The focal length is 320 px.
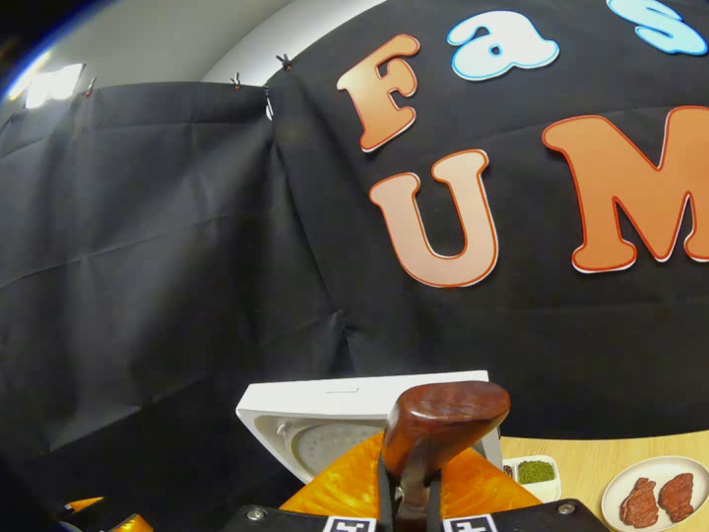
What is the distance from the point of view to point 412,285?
2.526 ft

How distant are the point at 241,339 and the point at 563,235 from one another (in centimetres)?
84.9

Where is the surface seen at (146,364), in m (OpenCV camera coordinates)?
(-0.582, 0.277, 0.691)

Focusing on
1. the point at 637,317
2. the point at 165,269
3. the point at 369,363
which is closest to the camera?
the point at 637,317

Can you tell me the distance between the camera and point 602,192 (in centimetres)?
41.8

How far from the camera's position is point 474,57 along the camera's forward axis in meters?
0.518

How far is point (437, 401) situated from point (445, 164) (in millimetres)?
655

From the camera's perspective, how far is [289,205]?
1031 mm

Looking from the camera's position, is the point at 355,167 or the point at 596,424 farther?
the point at 355,167

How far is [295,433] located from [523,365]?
1.826 feet

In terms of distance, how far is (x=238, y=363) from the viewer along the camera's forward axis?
836 millimetres

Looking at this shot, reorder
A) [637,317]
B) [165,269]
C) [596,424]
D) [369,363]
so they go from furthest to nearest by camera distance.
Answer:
[369,363] → [165,269] → [596,424] → [637,317]

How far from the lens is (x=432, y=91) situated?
61.2cm

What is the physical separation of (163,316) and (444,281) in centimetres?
73.9

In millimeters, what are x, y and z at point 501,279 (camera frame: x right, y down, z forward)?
(299, 28, 600)

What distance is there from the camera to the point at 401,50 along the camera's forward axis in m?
0.635

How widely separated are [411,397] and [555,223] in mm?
563

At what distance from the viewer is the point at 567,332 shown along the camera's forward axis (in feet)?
1.676

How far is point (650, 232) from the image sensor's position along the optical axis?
14.37 inches

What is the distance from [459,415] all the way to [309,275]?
95.0 cm

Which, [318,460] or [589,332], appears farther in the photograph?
[589,332]

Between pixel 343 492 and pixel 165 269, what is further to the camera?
pixel 165 269

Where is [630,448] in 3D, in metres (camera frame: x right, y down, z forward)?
(0.513, 0.394, 0.331)
